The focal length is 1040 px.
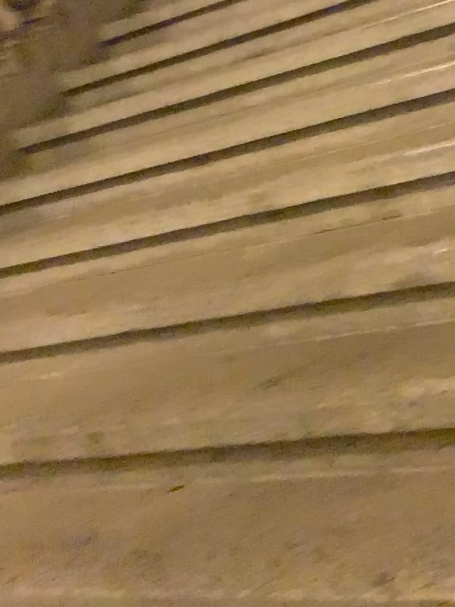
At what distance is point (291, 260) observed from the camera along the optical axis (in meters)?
2.44

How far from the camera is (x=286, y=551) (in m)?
1.77

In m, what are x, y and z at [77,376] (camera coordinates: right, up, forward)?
(-0.35, -0.17, 2.51)

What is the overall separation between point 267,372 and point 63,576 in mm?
543

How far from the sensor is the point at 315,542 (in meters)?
1.75

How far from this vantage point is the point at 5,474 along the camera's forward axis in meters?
2.39

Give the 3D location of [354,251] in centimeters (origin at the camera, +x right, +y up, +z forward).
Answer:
(28, 12, 231)

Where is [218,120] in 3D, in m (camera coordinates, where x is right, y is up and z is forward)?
(-0.03, 0.56, 3.16)

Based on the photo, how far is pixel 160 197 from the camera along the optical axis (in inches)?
118

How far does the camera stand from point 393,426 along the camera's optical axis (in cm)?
188

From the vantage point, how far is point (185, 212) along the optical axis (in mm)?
2873

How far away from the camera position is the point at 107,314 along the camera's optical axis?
2.69 m

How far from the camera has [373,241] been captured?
2.29m
